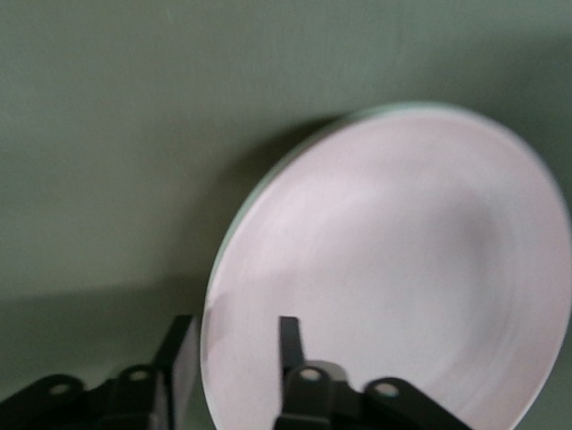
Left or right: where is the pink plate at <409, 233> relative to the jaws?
right

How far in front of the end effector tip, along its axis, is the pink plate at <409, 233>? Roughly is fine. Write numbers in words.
four centimetres

